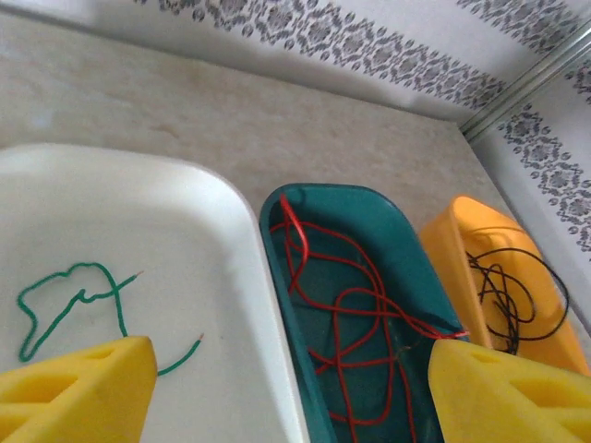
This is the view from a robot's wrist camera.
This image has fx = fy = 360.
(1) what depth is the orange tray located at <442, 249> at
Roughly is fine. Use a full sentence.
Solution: The depth at the orange tray located at <442, 249> is 15 inches.
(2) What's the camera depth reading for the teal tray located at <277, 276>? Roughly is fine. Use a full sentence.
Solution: Measured from the camera, the teal tray located at <277, 276> is 9 inches away.
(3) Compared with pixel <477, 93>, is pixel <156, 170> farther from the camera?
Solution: Nope.
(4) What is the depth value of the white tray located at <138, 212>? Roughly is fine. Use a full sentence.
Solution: From where the picture was taken, the white tray located at <138, 212> is about 10 inches away.
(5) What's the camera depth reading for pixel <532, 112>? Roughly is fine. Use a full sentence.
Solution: Pixel <532, 112> lies at roughly 27 inches from the camera.
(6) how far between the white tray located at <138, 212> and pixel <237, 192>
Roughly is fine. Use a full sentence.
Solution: As the crow flies, the white tray located at <138, 212> to pixel <237, 192> is 3 inches.
